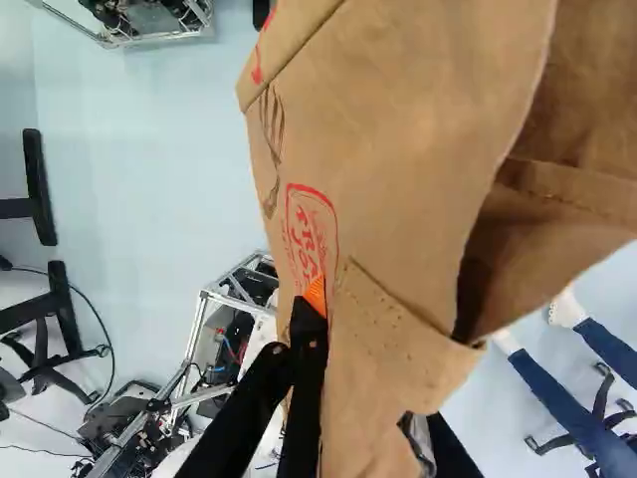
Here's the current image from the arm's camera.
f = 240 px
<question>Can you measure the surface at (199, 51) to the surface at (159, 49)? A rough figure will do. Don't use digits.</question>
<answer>Nineteen centimetres.</answer>
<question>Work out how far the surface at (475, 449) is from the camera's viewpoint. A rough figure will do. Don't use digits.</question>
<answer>One hundred fifty centimetres.</answer>
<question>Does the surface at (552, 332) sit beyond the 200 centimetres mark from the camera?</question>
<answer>Nope.</answer>
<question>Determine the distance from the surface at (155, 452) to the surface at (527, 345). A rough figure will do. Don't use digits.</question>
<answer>Two hundred twenty-two centimetres.</answer>
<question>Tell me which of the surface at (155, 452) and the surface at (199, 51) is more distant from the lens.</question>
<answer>The surface at (155, 452).</answer>
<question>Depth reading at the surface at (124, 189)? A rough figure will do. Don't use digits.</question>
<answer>One hundred nineteen centimetres.</answer>
